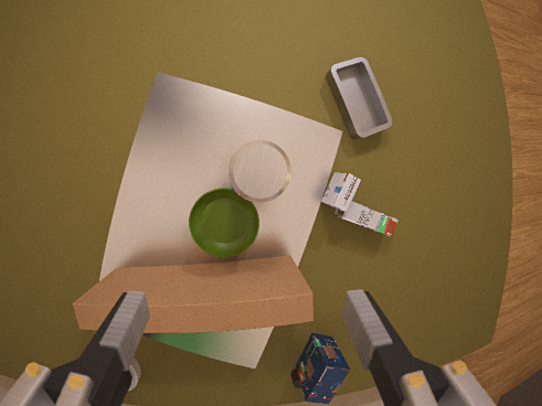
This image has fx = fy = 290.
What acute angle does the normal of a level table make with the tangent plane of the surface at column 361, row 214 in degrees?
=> 90
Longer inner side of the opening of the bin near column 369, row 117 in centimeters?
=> 8.8
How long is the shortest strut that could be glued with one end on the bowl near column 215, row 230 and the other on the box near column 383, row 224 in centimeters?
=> 10.2
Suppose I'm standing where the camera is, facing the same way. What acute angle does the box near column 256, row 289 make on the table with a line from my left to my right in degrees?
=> 5
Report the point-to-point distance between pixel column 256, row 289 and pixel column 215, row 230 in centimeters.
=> 11.6
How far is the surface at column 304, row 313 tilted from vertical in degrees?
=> 90
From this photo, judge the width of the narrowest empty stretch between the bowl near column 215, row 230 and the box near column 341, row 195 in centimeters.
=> 8.6
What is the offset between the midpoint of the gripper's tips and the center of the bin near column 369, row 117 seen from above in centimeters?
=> 21.5
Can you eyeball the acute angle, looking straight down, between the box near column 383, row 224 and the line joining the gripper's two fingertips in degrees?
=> 21
